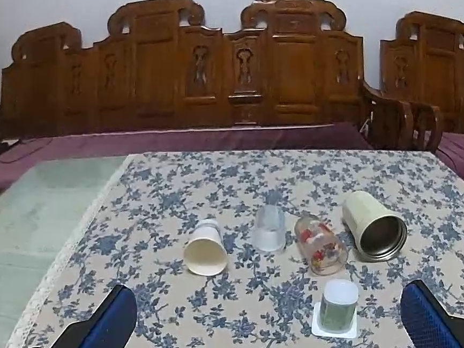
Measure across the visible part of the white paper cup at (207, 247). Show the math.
True size ~ 6.7 cm
Edge pixels: (183, 255), (223, 243)
Size in the image = sqrt((223 - 183)**2 + (255 - 243)**2) = 42 px
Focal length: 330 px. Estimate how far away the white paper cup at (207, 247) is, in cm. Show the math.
Distance from the camera = focal length * true size / size in the image = 330 * 6.7 / 42 = 52.6 cm
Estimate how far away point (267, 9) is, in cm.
144.4
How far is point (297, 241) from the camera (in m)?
0.605
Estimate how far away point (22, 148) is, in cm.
137.8
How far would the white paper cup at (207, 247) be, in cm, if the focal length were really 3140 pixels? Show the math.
Distance from the camera = focal length * true size / size in the image = 3140 * 6.7 / 42 = 500.9 cm
